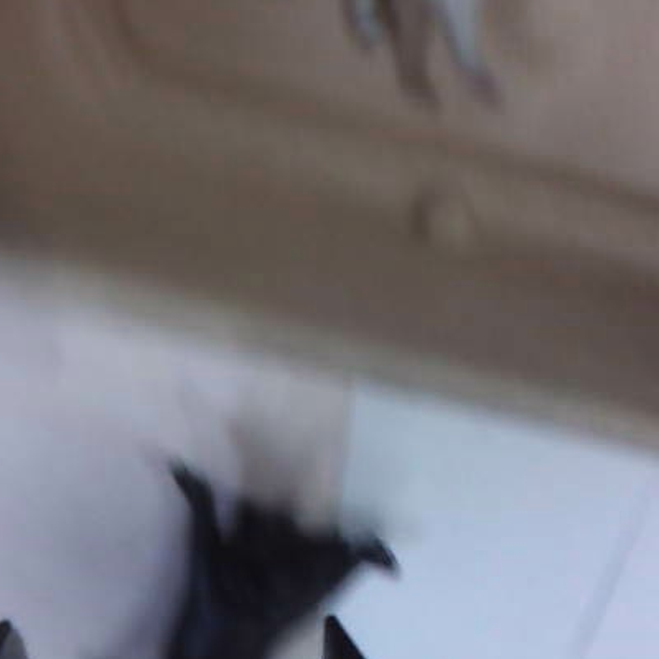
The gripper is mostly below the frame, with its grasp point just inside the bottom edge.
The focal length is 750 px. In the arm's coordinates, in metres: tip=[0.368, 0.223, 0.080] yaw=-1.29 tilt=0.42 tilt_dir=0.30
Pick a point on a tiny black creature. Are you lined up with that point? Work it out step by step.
Tiny black creature: pixel (261, 577)
Going straight down, the gripper lands at: (205, 501)
Gap right in the image ~ 0.011 m
Gap up in the image ~ -0.012 m
Image right, in the arm's axes = (cos(yaw), sin(yaw)) = (cos(-1.29), sin(-1.29)) = (0.277, -0.961)
Image up, in the arm's axes = (-sin(yaw), cos(yaw)) = (0.961, 0.277)
Move = gap right * image right + gap up * image up = 0.011 * (0.277, -0.961) + (-0.012) * (0.961, 0.277) = (-0.008, -0.014) m
Goal = tip + move = (0.368, 0.223) + (-0.008, -0.014) = (0.360, 0.209) m
Length of the move = sqrt((-0.008)**2 + (-0.014)**2) = 0.016 m
Lined up (within 0.02 m)? 0.016 < 0.02, so yes
